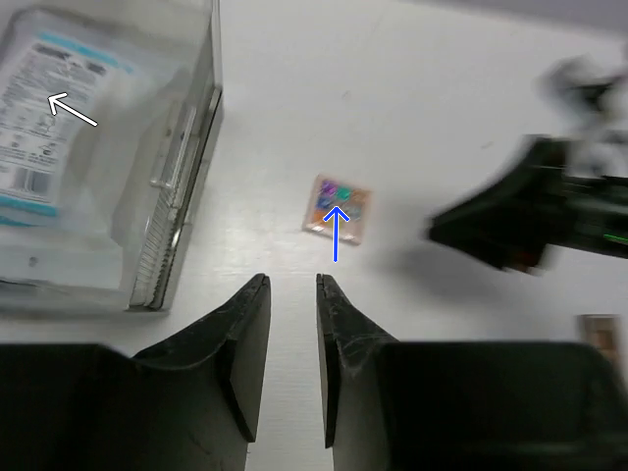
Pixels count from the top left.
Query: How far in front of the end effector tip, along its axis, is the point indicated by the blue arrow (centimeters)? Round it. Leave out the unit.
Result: 24
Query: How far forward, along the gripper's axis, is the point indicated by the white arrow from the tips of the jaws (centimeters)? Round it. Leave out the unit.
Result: 14
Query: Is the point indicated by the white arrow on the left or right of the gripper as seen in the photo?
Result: left
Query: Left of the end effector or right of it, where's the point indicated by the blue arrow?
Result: right
